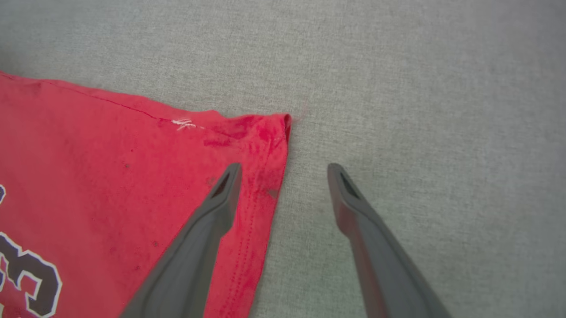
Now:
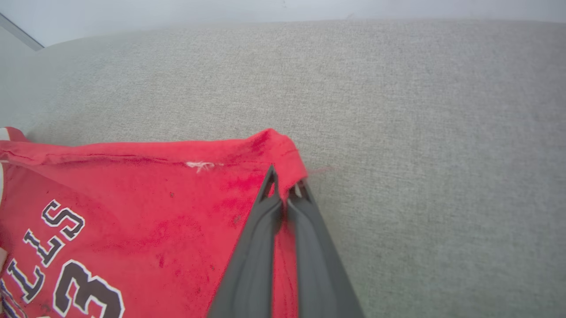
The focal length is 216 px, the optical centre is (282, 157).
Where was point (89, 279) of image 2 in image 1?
[20, 253]
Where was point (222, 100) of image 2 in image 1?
[155, 40]
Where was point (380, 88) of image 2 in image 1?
[338, 31]
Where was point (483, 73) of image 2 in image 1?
[448, 19]
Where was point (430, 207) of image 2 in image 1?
[376, 162]
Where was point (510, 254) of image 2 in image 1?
[446, 206]
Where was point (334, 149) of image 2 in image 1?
[283, 100]
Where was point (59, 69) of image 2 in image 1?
out of view
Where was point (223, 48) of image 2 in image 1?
out of view
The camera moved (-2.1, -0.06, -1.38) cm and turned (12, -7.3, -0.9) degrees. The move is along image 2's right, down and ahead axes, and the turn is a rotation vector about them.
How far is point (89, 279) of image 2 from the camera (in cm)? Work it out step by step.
In image 1: (20, 253)
Lens distortion: too large to triangulate
Depth ≈ 17.5 cm
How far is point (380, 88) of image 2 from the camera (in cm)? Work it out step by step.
In image 1: (338, 31)
Lens distortion: small
Without the rotation = (338, 31) rotated by (-12, 7.3, 0.9) degrees = (363, 83)
Shift in x = 363 - 380 = -17 px
Pixels from centre = 363 - 282 = 81 px
Depth = (focal length · move right - pixels from centre · move ahead) / shift = (216 · (-2.1) - 81 · (-1.38)) / (-17) = (-453.6 - (-111.78)) / (-17) = -341.82 / (-17) = 20.1 cm
